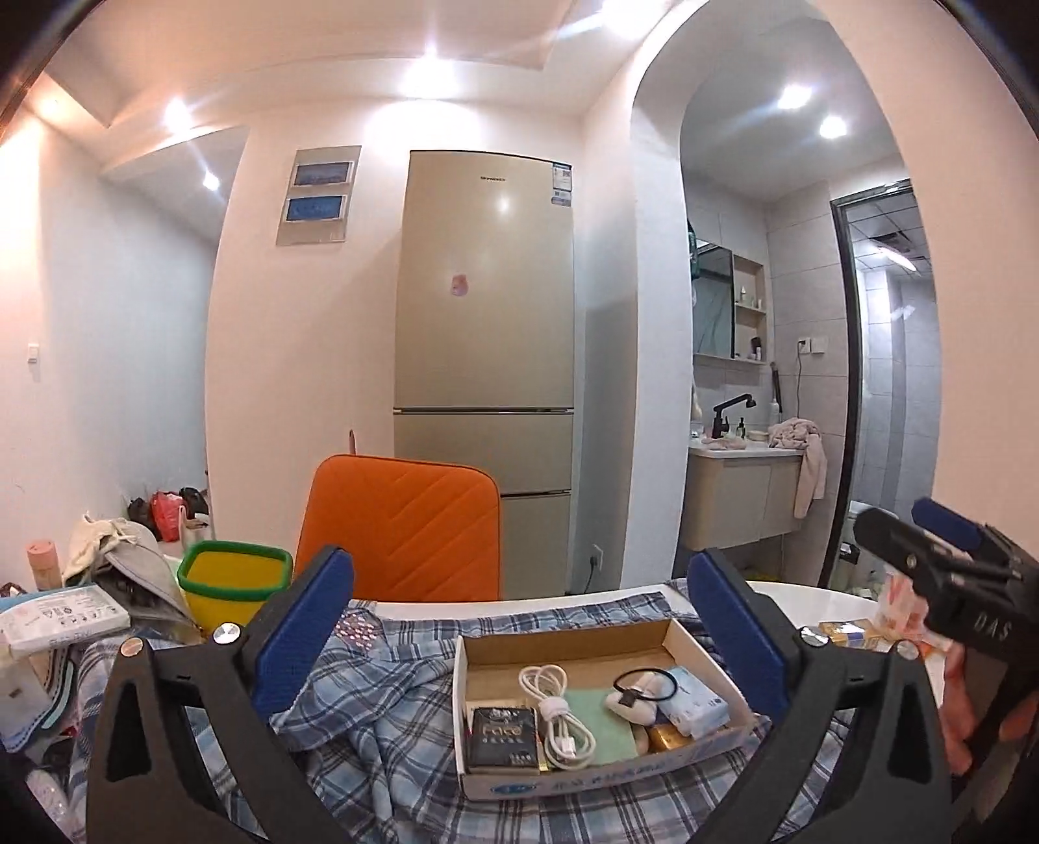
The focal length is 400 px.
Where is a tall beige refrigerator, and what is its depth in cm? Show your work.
Pixel: (485, 288)
Opposite edges: (396, 373), (573, 376)
Size in pixels = √((573 - 396)² + (376 - 373)²) = 177 px
Actual size ≈ 50.3 cm
Distance from the camera = focal length × actual size / size in pixels = 400 × 50.3 / 177 = 113.7 cm
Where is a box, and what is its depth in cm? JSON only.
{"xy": [597, 654], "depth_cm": 38.3}
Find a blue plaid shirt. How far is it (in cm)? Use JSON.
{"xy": [369, 728], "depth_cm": 24.2}
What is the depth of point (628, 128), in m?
1.173
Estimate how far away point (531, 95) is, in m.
1.382
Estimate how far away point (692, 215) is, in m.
1.754
